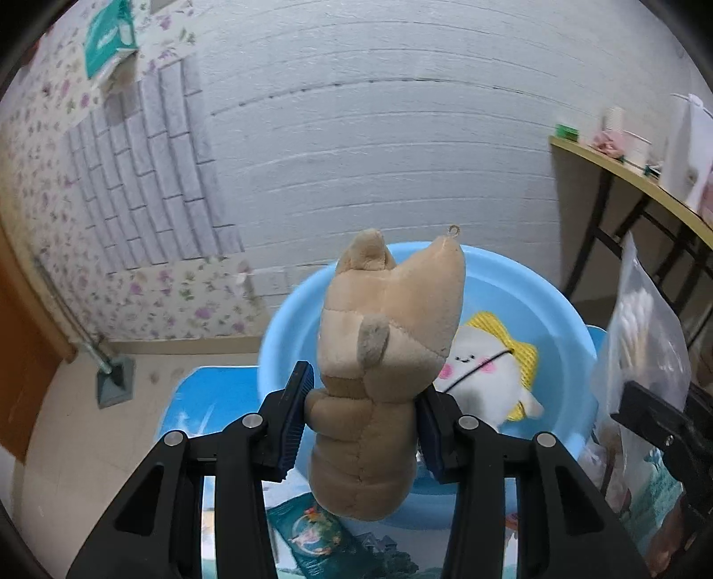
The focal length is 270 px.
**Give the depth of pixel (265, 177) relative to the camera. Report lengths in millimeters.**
602 millimeters

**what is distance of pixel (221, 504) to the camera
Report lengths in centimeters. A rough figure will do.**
4 centimeters

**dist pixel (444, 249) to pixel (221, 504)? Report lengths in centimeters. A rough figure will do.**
10 centimeters

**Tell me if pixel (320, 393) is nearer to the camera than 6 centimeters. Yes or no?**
no

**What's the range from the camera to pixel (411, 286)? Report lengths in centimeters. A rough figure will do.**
8 centimeters

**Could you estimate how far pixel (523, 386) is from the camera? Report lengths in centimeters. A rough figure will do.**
16 centimeters

